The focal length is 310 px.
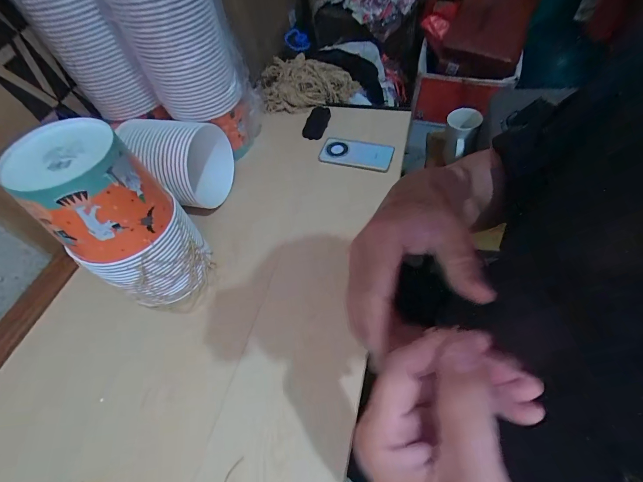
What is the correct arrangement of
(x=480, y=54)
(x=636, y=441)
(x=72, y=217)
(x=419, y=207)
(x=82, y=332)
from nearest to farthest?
1. (x=419, y=207)
2. (x=636, y=441)
3. (x=72, y=217)
4. (x=82, y=332)
5. (x=480, y=54)

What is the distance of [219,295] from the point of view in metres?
0.561

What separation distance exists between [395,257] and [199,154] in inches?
20.37

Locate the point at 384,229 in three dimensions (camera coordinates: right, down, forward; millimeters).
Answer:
(43, -8, 208)

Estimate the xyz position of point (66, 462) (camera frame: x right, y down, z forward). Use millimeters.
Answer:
(-357, 312, 434)

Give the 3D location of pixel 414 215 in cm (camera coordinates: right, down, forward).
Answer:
(6.6, -1.8, 22.0)

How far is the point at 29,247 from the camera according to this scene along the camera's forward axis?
610 mm

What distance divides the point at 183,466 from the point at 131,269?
0.283 metres

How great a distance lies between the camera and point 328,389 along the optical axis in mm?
456

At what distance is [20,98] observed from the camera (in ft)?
1.846

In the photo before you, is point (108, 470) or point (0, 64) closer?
point (108, 470)

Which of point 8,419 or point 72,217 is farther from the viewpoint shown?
point 8,419

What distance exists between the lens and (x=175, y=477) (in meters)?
0.416

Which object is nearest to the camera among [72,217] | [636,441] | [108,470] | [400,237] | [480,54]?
[400,237]

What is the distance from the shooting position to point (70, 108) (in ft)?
2.167

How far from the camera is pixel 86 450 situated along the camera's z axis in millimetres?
442

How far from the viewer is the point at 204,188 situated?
608 millimetres

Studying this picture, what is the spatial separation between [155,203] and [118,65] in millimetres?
330

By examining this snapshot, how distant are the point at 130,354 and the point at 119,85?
50.9 centimetres

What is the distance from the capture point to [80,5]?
51.6cm

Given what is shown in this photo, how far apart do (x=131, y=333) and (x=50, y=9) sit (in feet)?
1.807

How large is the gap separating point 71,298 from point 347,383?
1.558 ft

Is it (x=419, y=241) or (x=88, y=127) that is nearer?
(x=419, y=241)
